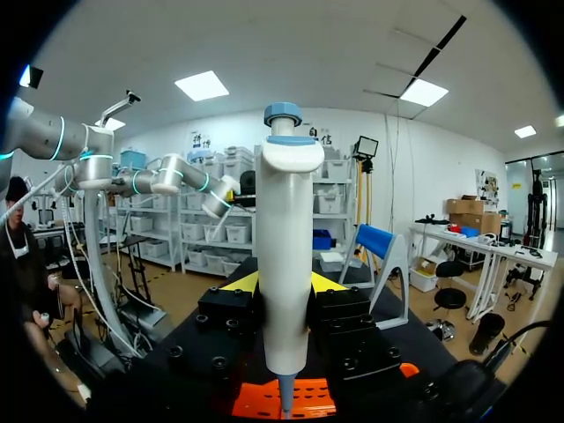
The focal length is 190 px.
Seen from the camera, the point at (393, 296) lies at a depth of 55 cm.
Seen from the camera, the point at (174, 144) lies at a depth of 294 cm.
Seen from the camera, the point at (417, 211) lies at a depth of 258 cm.
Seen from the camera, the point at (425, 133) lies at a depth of 252 cm.
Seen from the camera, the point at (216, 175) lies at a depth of 233 cm.
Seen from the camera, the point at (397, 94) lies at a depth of 194 cm.
